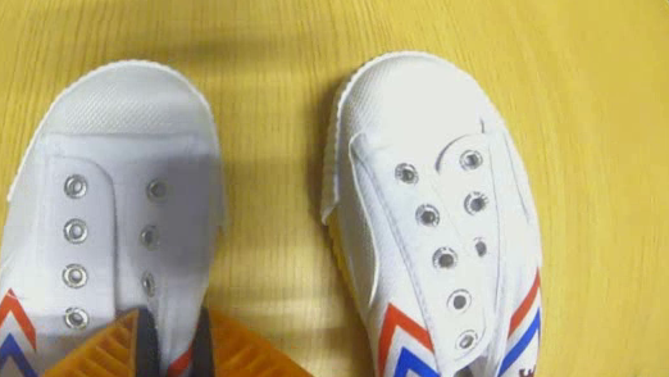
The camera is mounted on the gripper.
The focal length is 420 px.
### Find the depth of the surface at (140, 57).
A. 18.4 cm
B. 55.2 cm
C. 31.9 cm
A

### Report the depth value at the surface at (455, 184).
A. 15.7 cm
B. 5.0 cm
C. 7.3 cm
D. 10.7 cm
A

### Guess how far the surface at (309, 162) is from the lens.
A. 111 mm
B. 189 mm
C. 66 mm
B

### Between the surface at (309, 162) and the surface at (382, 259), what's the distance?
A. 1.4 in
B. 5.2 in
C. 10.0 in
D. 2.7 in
D

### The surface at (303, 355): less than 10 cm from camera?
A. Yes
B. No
B

